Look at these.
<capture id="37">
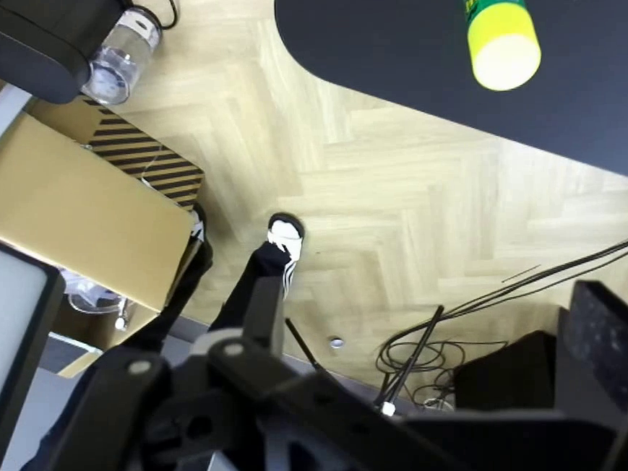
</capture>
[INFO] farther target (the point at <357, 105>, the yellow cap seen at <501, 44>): The point at <357, 105>.
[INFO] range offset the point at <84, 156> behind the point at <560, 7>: 0.89 m.
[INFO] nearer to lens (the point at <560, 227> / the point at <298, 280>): The point at <560, 227>.
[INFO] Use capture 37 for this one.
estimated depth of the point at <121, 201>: 1.25 m.
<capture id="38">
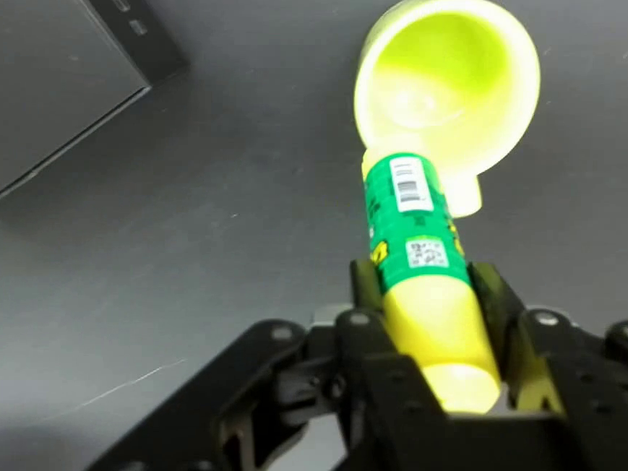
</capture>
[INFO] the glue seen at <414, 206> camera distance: 0.18 m.
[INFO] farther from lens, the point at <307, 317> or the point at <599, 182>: The point at <307, 317>.
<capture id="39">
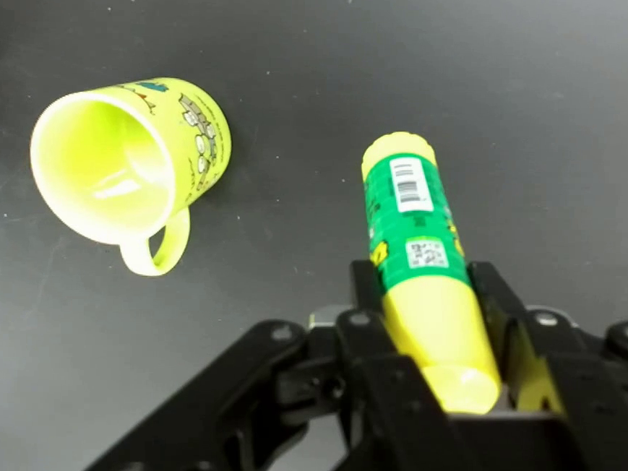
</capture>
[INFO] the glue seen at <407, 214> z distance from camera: 0.17 m.
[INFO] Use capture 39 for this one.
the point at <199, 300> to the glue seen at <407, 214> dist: 0.30 m.
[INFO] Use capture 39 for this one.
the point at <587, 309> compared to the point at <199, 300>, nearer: The point at <587, 309>.
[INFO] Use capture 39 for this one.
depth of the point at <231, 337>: 0.44 m.
